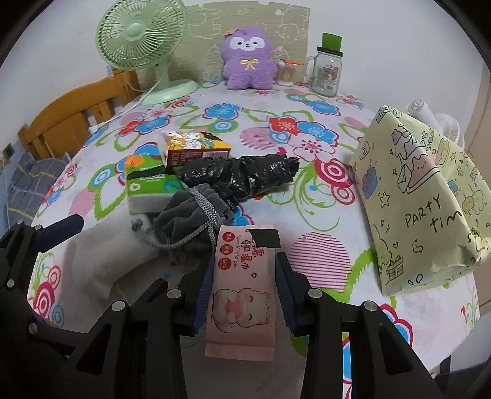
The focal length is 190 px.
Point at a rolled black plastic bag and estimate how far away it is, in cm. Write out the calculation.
Pixel: (241, 176)
Endpoints: (183, 182), (294, 177)
Size in pixels = √((294 − 183)² + (182 − 177)²) = 111 px
Physical size ≈ 10.4 cm
Depth = focal length × physical size ÷ size in pixels = 190 × 10.4 ÷ 111 = 17.8 cm
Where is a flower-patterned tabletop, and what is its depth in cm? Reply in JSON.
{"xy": [322, 197], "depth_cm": 18.8}
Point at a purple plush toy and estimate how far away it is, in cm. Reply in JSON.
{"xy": [249, 60], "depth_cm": 36.3}
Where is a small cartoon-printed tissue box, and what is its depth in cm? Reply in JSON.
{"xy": [194, 150], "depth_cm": 17.6}
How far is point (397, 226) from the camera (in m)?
0.11
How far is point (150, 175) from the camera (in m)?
0.16
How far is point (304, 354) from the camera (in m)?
0.10
